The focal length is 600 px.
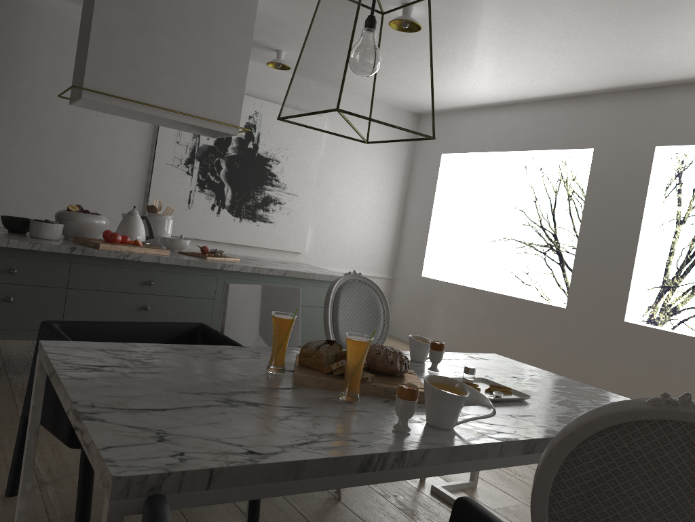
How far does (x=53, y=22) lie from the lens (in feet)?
14.7

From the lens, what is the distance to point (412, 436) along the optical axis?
1.30 m

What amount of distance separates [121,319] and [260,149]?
2.66m

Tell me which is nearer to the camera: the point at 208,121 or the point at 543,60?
the point at 208,121

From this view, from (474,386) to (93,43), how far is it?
2.69m

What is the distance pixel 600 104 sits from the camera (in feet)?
15.3

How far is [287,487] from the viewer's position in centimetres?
106

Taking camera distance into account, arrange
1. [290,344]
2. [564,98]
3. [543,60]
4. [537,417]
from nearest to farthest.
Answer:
1. [537,417]
2. [290,344]
3. [543,60]
4. [564,98]

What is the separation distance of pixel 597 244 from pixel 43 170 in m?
4.23

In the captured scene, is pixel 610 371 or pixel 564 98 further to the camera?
pixel 564 98

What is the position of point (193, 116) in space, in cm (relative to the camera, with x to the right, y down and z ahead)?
(-89, -83, 347)

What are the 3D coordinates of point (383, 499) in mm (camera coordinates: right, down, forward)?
(140, 923, 2328)

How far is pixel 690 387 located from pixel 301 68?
3537 millimetres

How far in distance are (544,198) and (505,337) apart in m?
1.34

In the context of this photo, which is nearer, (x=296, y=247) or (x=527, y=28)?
(x=527, y=28)

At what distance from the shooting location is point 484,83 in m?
4.90

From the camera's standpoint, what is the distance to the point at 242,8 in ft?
11.9

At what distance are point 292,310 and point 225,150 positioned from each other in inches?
124

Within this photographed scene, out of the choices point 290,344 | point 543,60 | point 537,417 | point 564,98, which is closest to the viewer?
point 537,417

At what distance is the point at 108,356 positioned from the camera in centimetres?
156

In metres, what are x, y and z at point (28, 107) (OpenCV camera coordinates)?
(-2.36, -1.13, 4.45)

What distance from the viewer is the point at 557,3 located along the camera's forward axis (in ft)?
10.5

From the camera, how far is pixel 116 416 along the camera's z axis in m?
1.14
